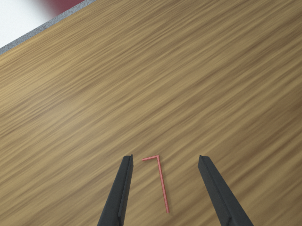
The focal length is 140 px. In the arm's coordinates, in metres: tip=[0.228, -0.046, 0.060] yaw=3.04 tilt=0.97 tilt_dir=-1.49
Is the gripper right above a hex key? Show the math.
Hex key: pixel (161, 180)
Going straight down, the gripper lands at: (177, 176)
Error right in the picture ≈ -0.017 m
Error up in the picture ≈ -0.004 m
Picture right, in the arm's axes = (cos(yaw), sin(yaw)) = (cos(3.04), sin(3.04)) = (-0.995, 0.101)
Picture up, in the arm's axes = (-sin(yaw), cos(yaw)) = (-0.101, -0.995)
Move = error right · picture right + error up · picture up = -0.017 · (-0.995, 0.101) + (-0.004) · (-0.101, -0.995) = (0.017, 0.002) m
Target = tip + move = (0.228, -0.046) + (0.017, 0.002) = (0.245, -0.044) m
Distance to move = √(0.017² + 0.002²) = 0.017 m
Lined up (within 0.02 m)? 0.017 < 0.02, so yes
